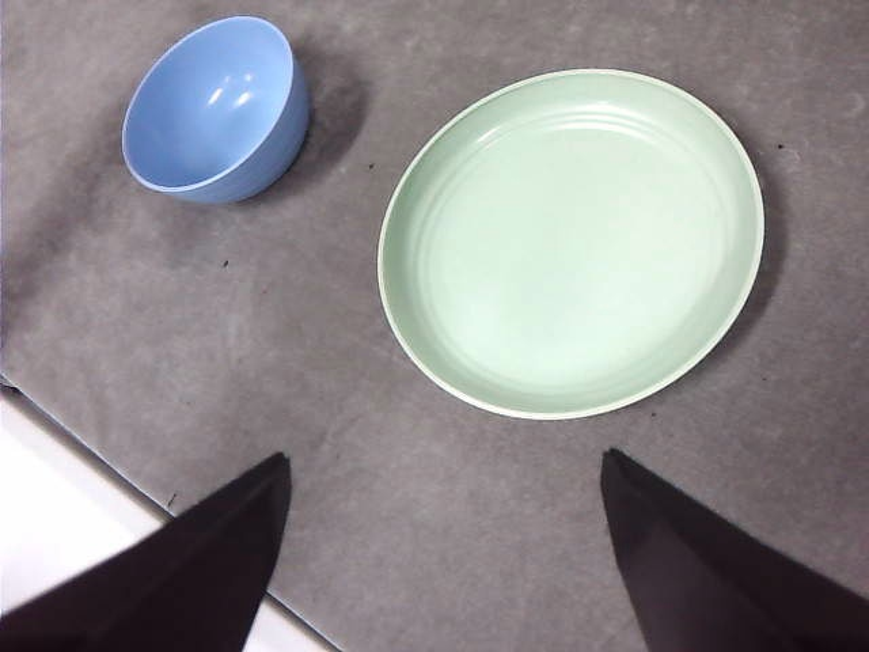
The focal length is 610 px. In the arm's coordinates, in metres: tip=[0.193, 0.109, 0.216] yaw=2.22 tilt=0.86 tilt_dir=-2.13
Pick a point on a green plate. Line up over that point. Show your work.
Green plate: at (570, 243)
Where the gripper would land: (602, 545)
Gap right in the image ≈ 0.000 m
Gap up in the image ≈ 0.158 m
Image right, in the arm's axes = (cos(yaw), sin(yaw)) = (cos(2.22), sin(2.22)) = (-0.605, 0.797)
Image up, in the arm's axes = (-sin(yaw), cos(yaw)) = (-0.797, -0.605)
Move = gap right * image right + gap up * image up = 0.000 * (-0.605, 0.797) + 0.158 * (-0.797, -0.605) = (-0.126, -0.096) m
Goal = tip + move = (0.193, 0.109) + (-0.126, -0.096) = (0.067, 0.013) m
Distance to move = sqrt((-0.126)^2 + (-0.096)^2) = 0.158 m
Already lined up (within 0.02 m)? 0.158 >= 0.02, so no
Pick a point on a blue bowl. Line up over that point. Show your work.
Blue bowl: at (215, 110)
Where the gripper would land: (602, 545)
Gap right in the image ≈ -0.249 m
Gap up in the image ≈ 0.309 m
Image right, in the arm's axes = (cos(yaw), sin(yaw)) = (cos(2.22), sin(2.22)) = (-0.605, 0.797)
Image up, in the arm's axes = (-sin(yaw), cos(yaw)) = (-0.797, -0.605)
Move = gap right * image right + gap up * image up = -0.249 * (-0.605, 0.797) + 0.309 * (-0.797, -0.605) = (-0.096, -0.385) m
Goal = tip + move = (0.193, 0.109) + (-0.096, -0.385) = (0.097, -0.276) m
Distance to move = sqrt((-0.096)^2 + (-0.385)^2) = 0.397 m
Already lined up (within 0.02 m)? 0.397 >= 0.02, so no
